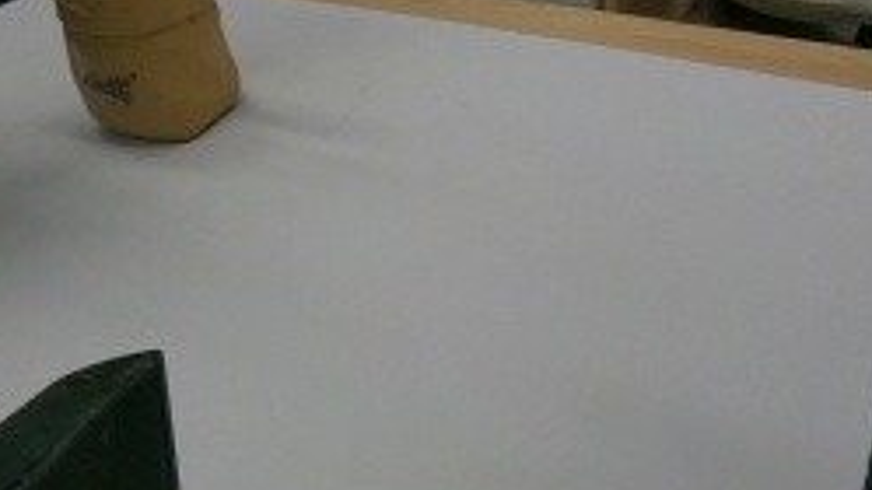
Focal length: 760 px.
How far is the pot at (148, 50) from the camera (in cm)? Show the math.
Physical size ≈ 7.7 cm
Edges: (70, 68), (218, 25)
Size in pixels = √((218 − 70)² + (68 − 25)²) = 154 px
Depth = focal length × physical size ÷ size in pixels = 760 × 7.7 ÷ 154 = 38.0 cm
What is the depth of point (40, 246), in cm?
34.0
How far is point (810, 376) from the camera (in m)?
0.249
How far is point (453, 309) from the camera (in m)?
0.287
